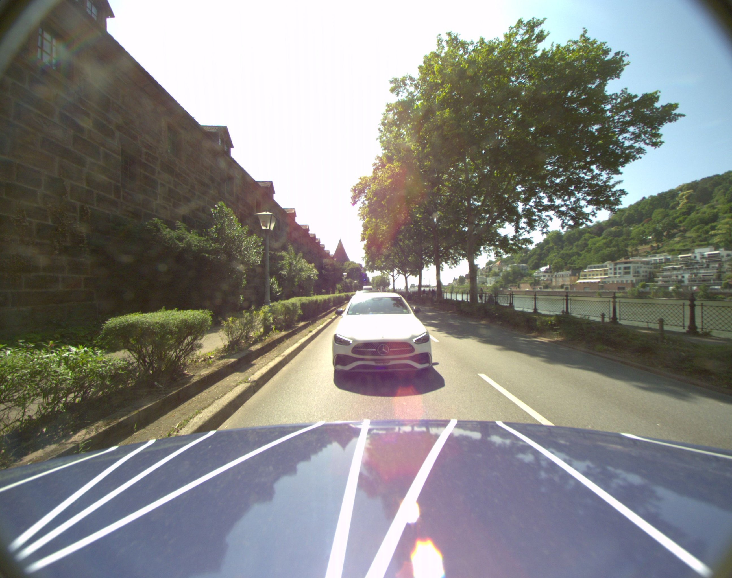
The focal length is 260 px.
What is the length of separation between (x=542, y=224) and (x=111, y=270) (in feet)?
82.9

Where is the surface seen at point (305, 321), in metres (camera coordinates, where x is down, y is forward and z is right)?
(1.22, 10.44, -2.53)

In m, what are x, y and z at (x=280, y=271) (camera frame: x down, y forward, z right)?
(-1.53, 19.66, -6.65)

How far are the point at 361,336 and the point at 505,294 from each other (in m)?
22.2

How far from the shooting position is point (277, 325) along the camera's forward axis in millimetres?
7751

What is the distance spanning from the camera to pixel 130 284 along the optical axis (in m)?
7.54

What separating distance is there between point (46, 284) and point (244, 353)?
5.48m

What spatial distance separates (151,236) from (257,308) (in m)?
11.0

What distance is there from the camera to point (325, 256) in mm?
49933

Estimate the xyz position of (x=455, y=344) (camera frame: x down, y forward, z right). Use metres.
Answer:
(1.57, 7.70, 2.65)

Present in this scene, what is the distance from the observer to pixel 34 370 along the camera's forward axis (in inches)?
88.1

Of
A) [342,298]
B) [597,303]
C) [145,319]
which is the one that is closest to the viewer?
[145,319]

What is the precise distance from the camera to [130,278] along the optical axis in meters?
7.65

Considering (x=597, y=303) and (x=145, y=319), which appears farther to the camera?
(x=597, y=303)

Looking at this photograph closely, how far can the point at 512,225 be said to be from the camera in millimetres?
23982

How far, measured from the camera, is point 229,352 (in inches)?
210

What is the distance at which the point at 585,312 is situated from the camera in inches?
472

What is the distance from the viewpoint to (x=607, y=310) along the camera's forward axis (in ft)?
35.6

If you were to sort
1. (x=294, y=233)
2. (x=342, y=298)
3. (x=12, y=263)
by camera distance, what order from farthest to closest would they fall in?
(x=294, y=233) > (x=342, y=298) > (x=12, y=263)

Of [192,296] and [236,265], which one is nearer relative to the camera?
[192,296]

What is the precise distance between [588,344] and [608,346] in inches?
24.0

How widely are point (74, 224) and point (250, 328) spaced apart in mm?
6014

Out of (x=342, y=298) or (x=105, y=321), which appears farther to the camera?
(x=342, y=298)
